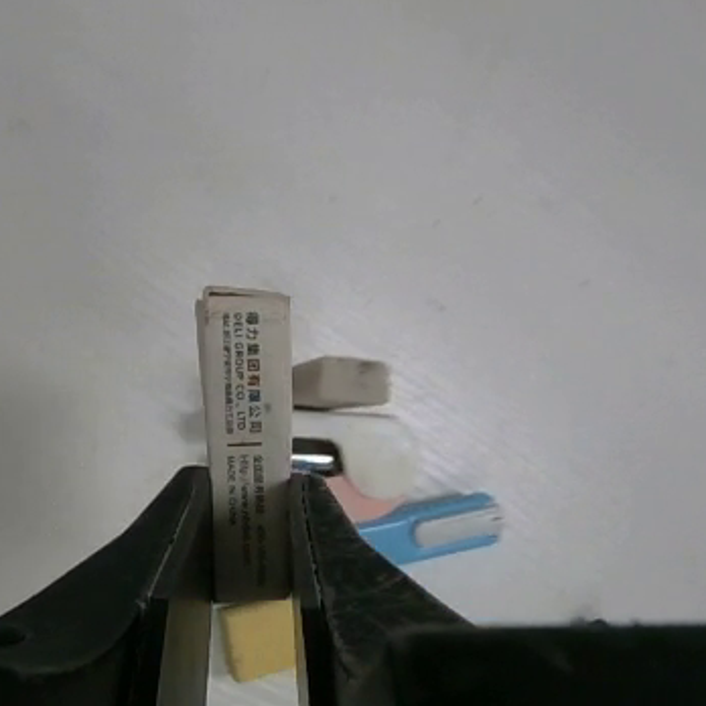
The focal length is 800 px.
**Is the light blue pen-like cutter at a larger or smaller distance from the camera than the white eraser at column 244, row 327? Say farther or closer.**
Farther.

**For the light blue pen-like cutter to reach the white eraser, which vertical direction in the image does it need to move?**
Up.

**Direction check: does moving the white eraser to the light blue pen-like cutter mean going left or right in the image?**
Right.

